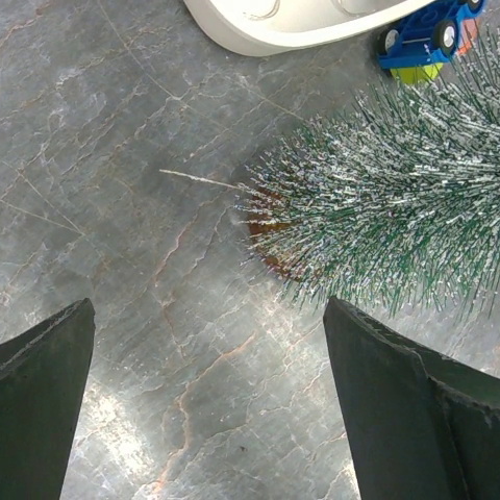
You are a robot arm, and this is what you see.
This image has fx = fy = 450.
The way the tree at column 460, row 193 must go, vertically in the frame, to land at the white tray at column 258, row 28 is up.
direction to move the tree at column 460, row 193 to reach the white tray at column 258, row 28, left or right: left
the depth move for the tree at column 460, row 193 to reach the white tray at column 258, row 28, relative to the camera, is farther
